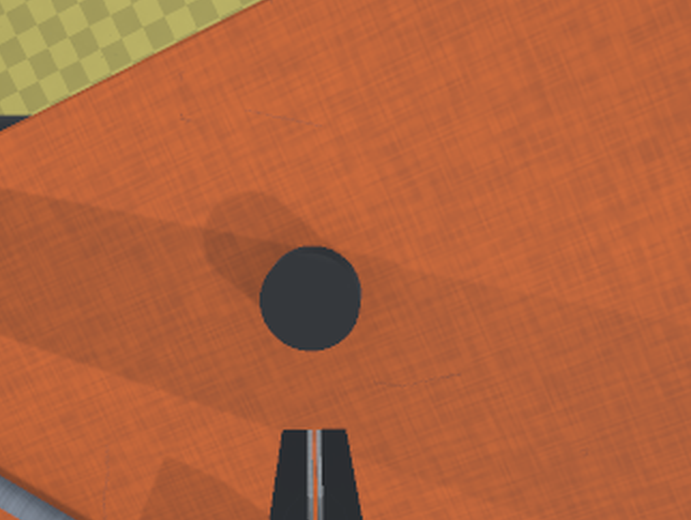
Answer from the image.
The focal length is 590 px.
The z-distance from the camera to the spot at pixel 685,465 is 25.4 cm.
From the camera's viewpoint, the closer of the cap at pixel 310,297 and the pen at pixel 22,506 is the cap.
Of the spot at pixel 164,428 and the spot at pixel 595,33, the more distant from the viewpoint is the spot at pixel 164,428.
Checking the spot at pixel 84,61 against the spot at pixel 687,413, the one with less depth is the spot at pixel 687,413.
